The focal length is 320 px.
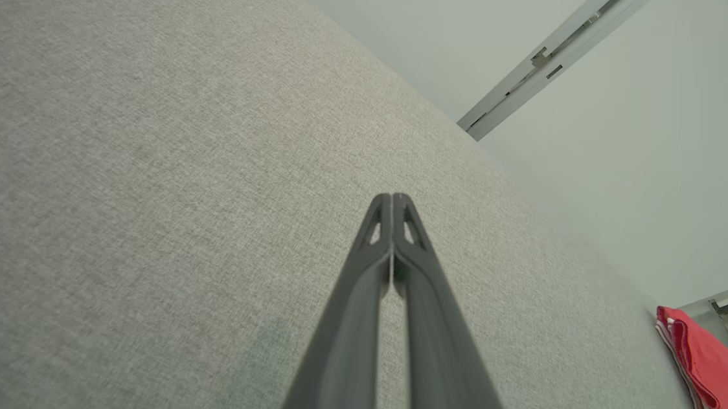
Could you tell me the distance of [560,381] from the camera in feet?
0.819

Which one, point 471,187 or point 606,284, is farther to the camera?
point 606,284

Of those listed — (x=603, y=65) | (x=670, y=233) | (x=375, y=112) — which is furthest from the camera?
(x=670, y=233)

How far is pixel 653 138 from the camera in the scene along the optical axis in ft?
2.150

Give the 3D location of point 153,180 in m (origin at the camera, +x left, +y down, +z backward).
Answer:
(0.105, -0.012, -0.160)

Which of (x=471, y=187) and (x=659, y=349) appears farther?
(x=659, y=349)

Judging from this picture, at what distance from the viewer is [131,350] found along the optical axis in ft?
0.419

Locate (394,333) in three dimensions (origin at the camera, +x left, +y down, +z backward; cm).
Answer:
(-1.9, 7.7, -19.2)

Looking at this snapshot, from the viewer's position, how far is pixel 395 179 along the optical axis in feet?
0.867

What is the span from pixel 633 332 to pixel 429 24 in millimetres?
629

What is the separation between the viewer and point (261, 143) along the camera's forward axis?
20.8 cm

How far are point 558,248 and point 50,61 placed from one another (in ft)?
1.585

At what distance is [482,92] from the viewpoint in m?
0.682

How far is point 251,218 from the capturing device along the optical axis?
0.178 meters

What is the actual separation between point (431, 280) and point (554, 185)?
0.875 m

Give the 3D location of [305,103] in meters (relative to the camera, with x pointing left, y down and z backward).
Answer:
(0.047, -0.083, -0.253)

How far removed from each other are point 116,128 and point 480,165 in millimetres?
360

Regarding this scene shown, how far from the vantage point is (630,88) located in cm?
60.2

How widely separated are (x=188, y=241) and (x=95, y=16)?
0.538 ft

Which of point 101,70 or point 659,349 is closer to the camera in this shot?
point 101,70

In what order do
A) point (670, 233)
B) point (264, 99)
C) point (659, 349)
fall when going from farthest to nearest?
point (670, 233)
point (659, 349)
point (264, 99)

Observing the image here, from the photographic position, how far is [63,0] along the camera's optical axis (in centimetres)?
18.4

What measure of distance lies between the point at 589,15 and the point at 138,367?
2.591ft
